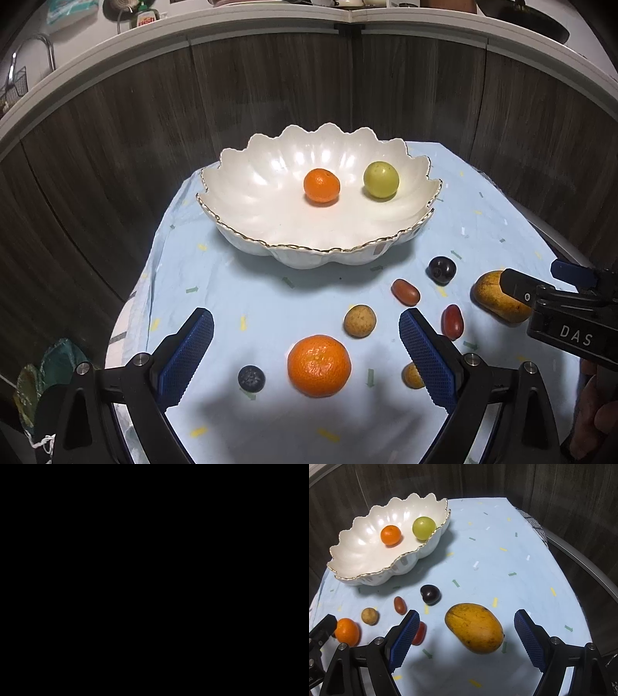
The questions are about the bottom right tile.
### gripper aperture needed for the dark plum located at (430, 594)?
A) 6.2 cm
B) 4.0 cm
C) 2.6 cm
C)

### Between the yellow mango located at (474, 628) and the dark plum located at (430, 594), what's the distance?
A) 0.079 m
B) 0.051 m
A)

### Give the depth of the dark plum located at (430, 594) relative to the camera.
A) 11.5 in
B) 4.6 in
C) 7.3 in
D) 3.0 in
C)

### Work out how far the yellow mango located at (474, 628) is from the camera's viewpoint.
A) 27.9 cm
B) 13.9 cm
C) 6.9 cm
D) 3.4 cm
B)

